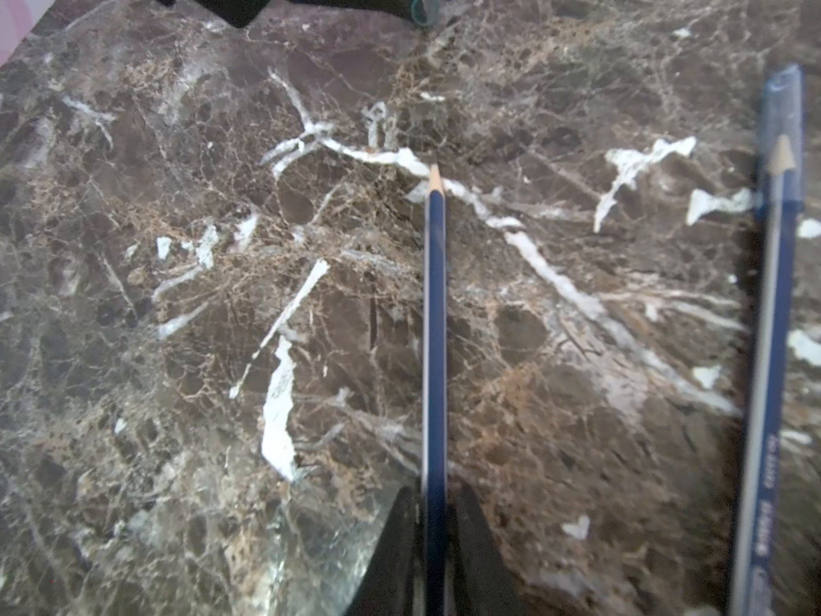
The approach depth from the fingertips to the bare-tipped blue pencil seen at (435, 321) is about 36mm.
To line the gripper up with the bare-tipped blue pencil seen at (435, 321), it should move 0mm to the right and 35mm up.
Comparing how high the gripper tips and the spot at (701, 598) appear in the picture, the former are higher.
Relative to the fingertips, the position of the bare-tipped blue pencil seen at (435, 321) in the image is higher.
